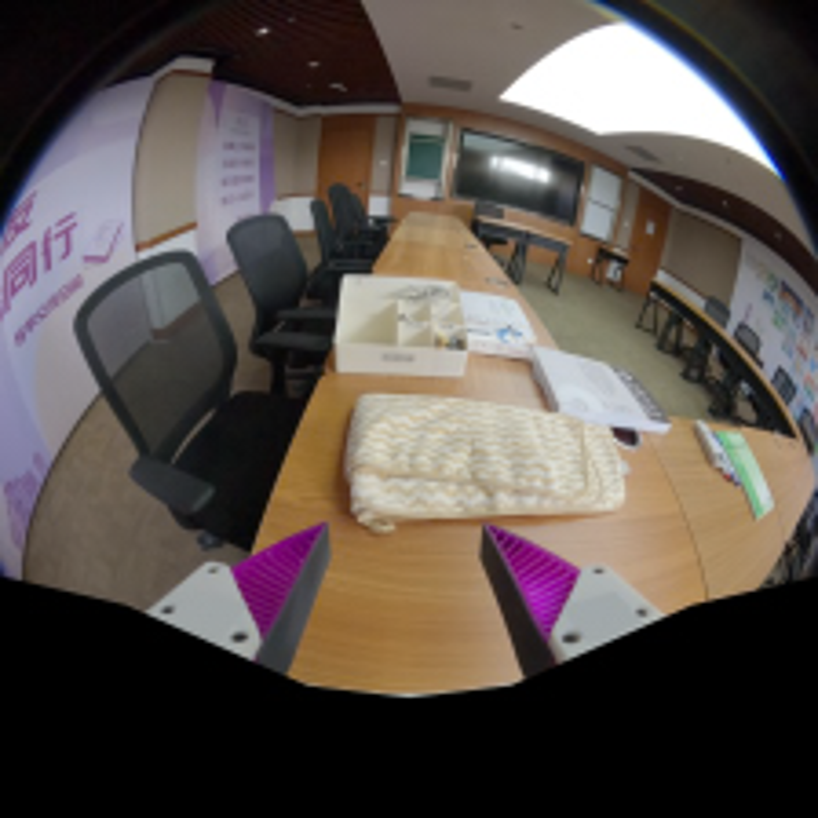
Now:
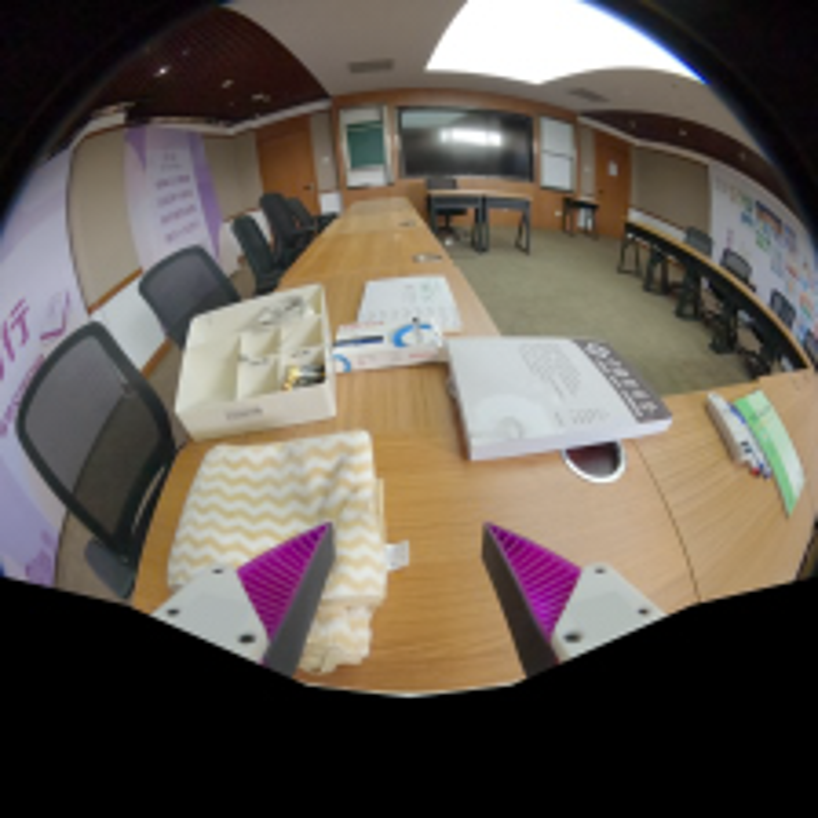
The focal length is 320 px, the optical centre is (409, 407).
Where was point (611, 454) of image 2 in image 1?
[632, 436]
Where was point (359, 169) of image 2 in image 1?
[413, 180]
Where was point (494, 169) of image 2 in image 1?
[537, 206]
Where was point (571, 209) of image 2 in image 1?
[603, 260]
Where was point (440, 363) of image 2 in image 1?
[527, 360]
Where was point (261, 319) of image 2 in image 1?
[407, 294]
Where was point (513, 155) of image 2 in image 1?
[557, 196]
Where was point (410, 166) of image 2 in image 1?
[461, 187]
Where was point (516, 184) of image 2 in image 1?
[557, 225]
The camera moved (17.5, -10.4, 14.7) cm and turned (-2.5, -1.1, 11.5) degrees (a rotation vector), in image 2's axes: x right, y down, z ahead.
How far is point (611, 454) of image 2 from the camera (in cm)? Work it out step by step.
In image 1: (632, 436)
Lens distortion: too large to triangulate
Depth by eye ≈ 30.9 cm
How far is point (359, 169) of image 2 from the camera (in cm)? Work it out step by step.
In image 1: (413, 180)
Lens distortion: too large to triangulate
Depth by eye ≈ 398.2 cm
